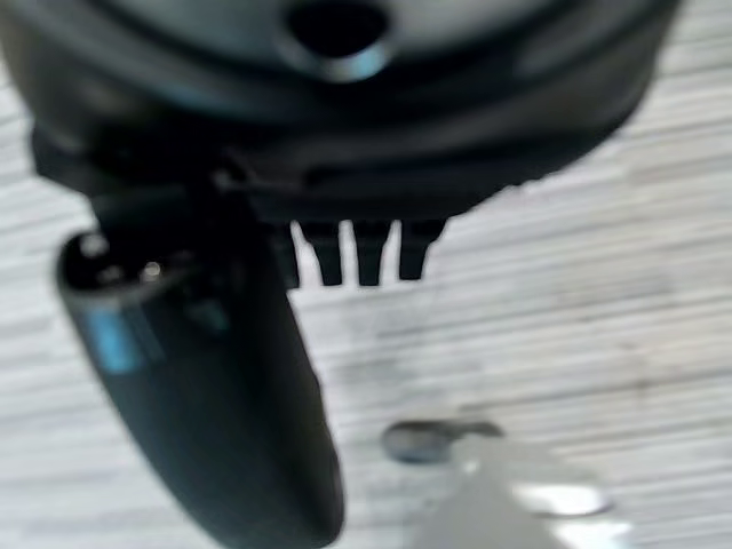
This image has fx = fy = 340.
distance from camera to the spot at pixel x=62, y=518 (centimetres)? About 62.6 cm from the camera.
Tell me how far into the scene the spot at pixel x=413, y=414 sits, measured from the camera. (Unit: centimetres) Estimated at 56.1 cm.
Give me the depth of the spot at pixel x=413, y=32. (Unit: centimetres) Close to 4.5 cm.
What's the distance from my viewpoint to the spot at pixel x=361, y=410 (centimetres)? Estimated at 57.7 cm.
